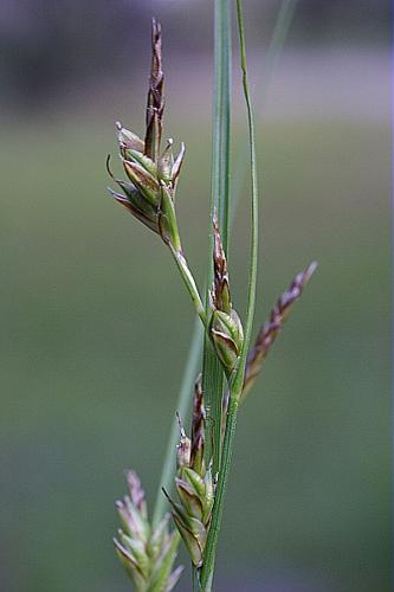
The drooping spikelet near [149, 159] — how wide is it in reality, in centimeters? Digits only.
0.7
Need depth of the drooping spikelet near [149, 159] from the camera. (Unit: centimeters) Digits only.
10.7
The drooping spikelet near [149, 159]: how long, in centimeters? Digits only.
2.1
